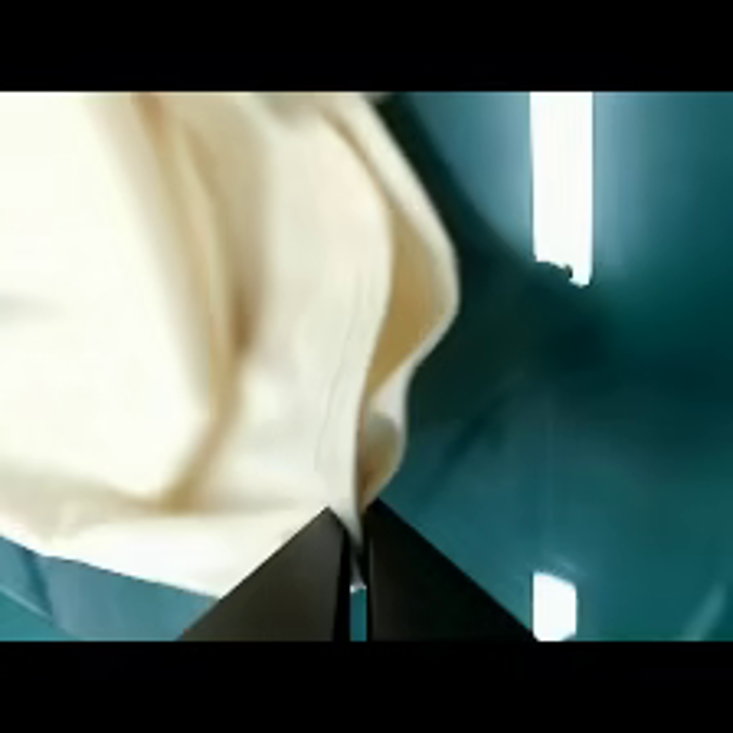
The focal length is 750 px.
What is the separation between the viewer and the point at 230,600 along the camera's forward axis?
116 millimetres

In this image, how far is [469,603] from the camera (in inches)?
4.45

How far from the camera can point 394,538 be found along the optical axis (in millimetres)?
140

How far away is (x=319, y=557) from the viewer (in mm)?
132

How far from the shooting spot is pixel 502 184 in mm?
180

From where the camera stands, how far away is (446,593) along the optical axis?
0.381 ft

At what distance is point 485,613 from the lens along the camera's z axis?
11.0 cm
